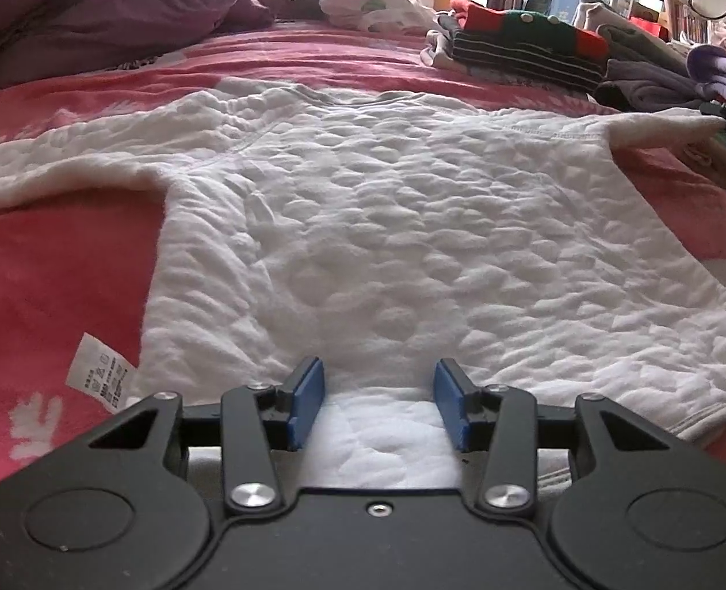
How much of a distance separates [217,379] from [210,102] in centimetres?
23.7

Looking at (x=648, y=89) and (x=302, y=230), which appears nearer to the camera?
(x=302, y=230)

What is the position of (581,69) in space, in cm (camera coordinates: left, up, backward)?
(-28.2, 29.0, -44.6)

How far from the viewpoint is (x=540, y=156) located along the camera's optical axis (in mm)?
281

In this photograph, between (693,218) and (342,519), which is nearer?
(342,519)

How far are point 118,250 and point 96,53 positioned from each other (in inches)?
20.74

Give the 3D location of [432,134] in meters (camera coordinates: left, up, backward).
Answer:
(-0.050, 0.116, -0.293)

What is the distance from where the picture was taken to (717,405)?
0.127m

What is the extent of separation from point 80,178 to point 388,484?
232 mm

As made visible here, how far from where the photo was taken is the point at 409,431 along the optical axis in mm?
137

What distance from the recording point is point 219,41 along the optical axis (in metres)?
0.590

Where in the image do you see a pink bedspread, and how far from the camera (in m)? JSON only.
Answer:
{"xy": [34, 292], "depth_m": 0.166}

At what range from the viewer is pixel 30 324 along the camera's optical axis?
155 mm

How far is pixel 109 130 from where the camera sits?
0.260 meters

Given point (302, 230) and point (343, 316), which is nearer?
point (343, 316)

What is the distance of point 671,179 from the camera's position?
336 mm

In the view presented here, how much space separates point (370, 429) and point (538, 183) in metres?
0.201

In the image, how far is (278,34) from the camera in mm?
639
